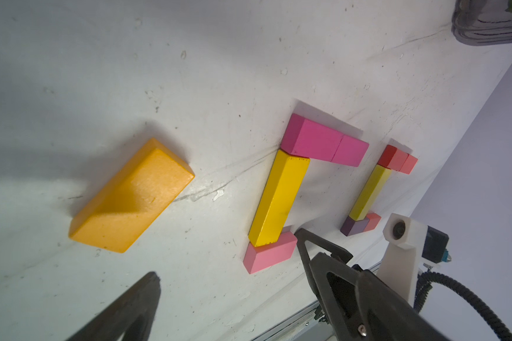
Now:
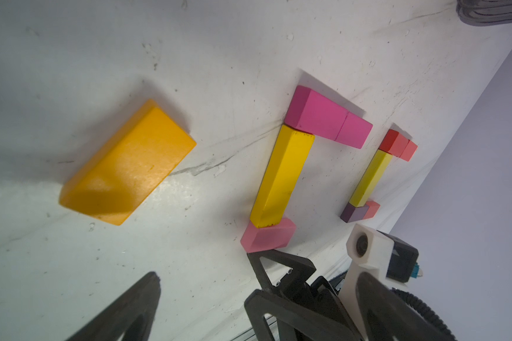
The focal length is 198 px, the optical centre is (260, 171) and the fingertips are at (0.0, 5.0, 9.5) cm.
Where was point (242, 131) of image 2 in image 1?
[239, 158]
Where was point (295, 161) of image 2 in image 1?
[291, 184]
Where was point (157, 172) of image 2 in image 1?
[158, 204]
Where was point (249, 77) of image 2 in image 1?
[245, 110]
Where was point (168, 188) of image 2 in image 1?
[169, 214]
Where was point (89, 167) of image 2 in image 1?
[97, 201]
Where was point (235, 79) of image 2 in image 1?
[232, 113]
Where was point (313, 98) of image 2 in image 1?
[307, 126]
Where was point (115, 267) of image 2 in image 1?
[119, 287]
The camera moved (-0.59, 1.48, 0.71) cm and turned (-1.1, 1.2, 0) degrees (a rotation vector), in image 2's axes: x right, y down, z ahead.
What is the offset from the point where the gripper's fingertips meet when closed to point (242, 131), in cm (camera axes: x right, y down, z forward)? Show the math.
In image 1: (239, 158)
Lens distortion: small
With the camera's turn undone = (239, 158) rotated by (1.1, -1.2, 0) degrees = (235, 154)
Shift in y = 154 - 131 = 23 px
Pixels from centre = 154 - 171 = -17 px
Depth = (focal length * move down - pixels from centre * move ahead) / shift = (198 * 1.48 - (-17) * 0.71) / 23 = (293.04 - (-12.07)) / 23 = 305.11 / 23 = 13.3 cm
Right of the camera: about -1.2 cm
Down from the camera: about -2.5 cm
From the fingertips = (right, down, depth) - fingertips = (-1.2, -2.5, 13.3) - (0.0, 5.0, 9.5) = (-1.2, -7.5, 3.8) cm
If I closed now, would that point be between the fingertips? no
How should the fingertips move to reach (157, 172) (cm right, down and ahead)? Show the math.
In image 1: (158, 204)
Lens distortion: small
With the camera's turn undone = (158, 204) rotated by (1.1, -1.2, 0) degrees = (153, 200)
Shift in y = 200 - 172 = 28 px
Pixels from centre = 200 - 171 = 29 px
Depth = (focal length * move down - pixels from centre * move ahead) / shift = (198 * 1.48 - 29 * 0.71) / 28 = (293.04 - 20.59) / 28 = 272.45 / 28 = 9.7 cm
Right of the camera = (x - centre x) * depth / focal length = (157 - 260) * 9.7 / 198 = -5.0 cm
Down from the camera = (y - centre y) * depth / focal length = (172 - 171) * 9.7 / 198 = 0.0 cm
From the fingertips = (right, down, depth) - fingertips = (-5.0, 0.0, 9.7) - (0.0, 5.0, 9.5) = (-5.0, -5.0, 0.2) cm
If I closed now, would that point be between the fingertips? no
